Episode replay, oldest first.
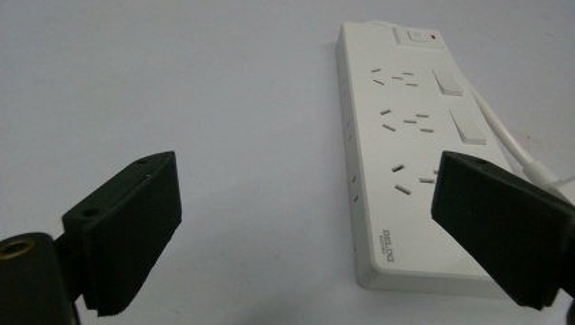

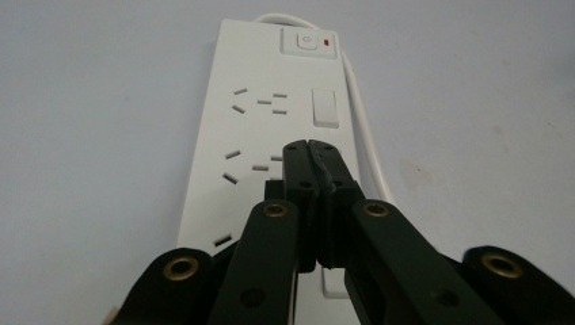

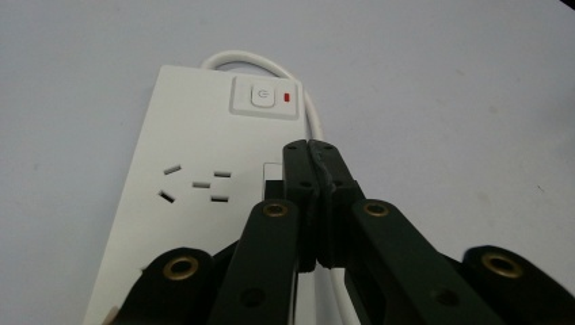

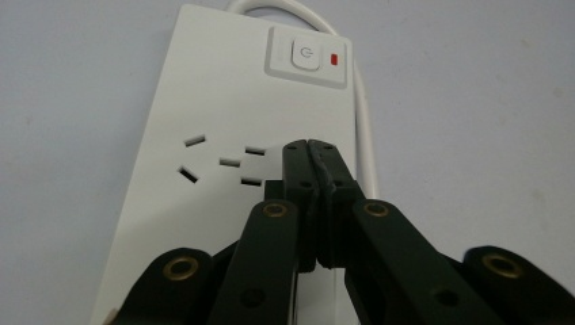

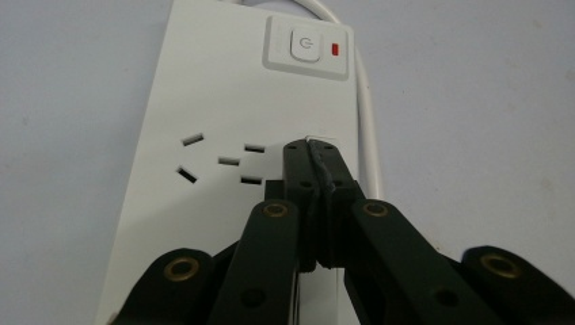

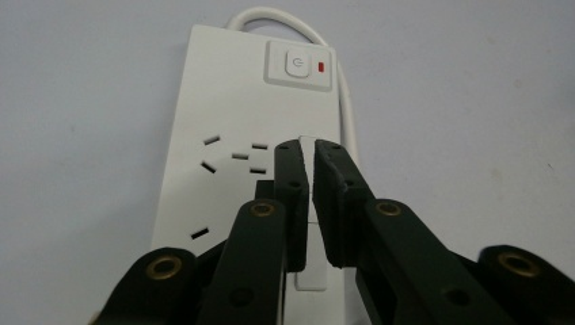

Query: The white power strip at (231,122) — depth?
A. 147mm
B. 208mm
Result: A
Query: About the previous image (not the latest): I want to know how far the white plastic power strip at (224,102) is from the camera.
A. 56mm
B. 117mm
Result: B
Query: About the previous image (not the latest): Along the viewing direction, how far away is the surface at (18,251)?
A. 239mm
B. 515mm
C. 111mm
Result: C
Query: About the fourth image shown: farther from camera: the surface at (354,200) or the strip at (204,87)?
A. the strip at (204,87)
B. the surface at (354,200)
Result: A
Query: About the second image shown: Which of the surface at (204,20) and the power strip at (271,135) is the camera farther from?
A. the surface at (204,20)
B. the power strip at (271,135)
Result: A
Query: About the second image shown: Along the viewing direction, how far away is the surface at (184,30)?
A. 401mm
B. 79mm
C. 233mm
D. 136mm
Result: C
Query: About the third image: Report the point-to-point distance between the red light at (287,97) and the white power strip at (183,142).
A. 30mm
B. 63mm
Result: B
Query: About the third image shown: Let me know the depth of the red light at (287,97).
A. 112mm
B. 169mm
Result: B
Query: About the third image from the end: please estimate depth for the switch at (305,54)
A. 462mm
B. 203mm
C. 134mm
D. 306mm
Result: C
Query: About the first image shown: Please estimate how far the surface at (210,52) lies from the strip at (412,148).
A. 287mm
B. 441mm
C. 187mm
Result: C
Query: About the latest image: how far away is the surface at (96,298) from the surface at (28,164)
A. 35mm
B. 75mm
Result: B
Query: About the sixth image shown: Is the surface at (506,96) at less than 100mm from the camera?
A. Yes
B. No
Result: B
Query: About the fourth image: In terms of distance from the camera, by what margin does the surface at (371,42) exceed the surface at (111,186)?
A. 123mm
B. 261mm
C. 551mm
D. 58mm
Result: D
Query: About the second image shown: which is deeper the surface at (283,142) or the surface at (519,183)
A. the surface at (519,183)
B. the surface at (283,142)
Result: A
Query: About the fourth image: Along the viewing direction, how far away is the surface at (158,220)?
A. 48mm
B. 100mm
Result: B
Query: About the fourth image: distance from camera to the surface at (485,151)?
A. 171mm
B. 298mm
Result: A
